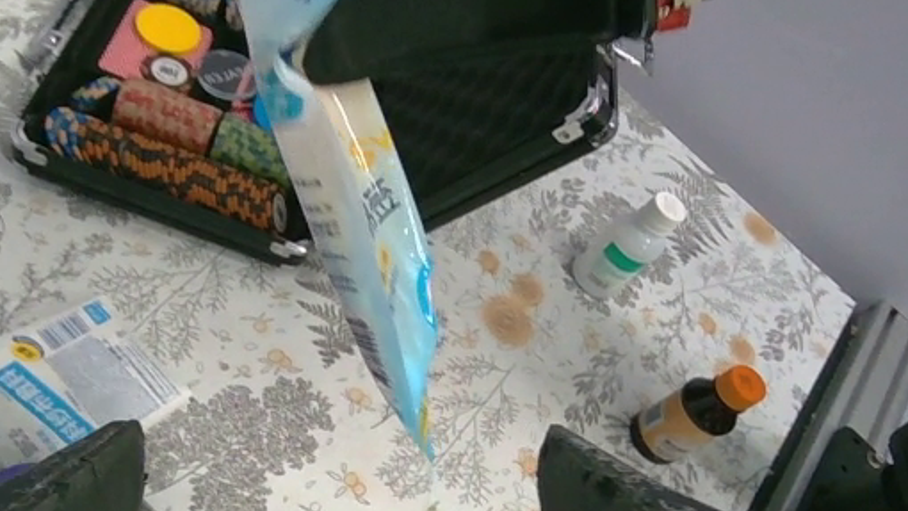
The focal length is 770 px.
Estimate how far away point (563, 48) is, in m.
0.187
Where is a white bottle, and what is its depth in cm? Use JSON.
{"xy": [627, 246], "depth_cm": 60.1}
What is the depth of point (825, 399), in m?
0.694
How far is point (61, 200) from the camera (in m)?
0.514
